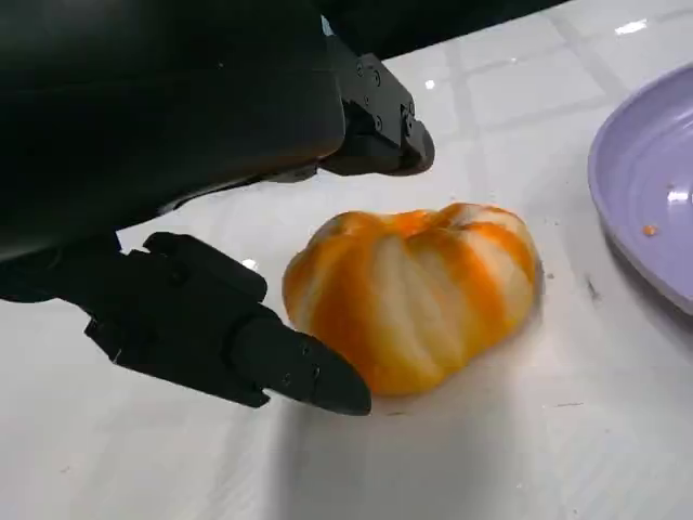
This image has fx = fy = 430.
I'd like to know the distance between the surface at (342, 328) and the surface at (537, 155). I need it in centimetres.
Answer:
16.5 centimetres
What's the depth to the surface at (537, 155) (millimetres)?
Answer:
240 millimetres
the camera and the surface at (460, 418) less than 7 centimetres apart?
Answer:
no
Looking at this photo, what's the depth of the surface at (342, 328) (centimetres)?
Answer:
14.6 centimetres
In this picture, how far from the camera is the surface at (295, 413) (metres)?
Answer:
0.176 metres
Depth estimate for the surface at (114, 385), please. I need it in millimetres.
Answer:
224 millimetres
